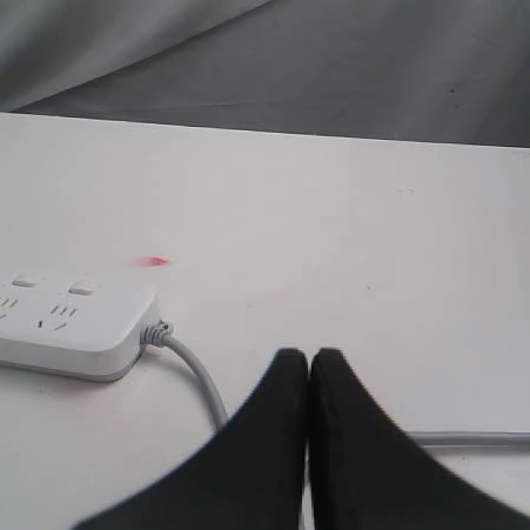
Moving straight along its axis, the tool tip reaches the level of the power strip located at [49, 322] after 21.8 cm.
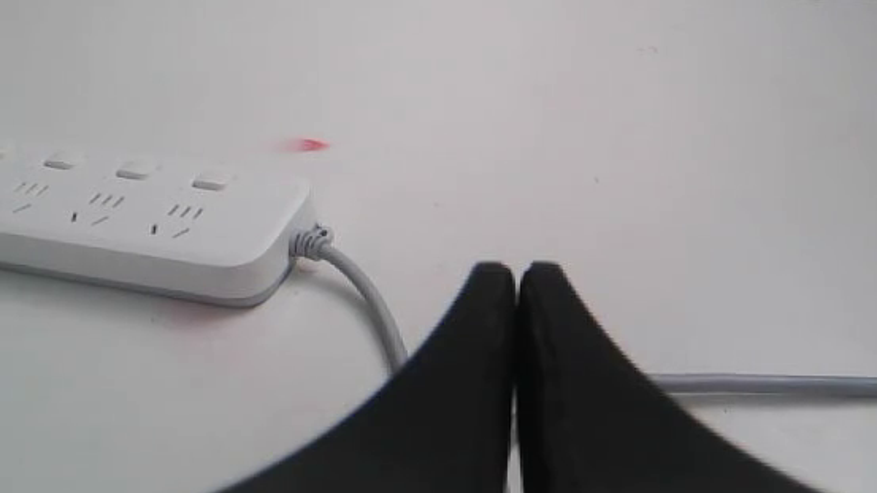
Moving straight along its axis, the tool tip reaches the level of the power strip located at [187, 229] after 21.8 cm.
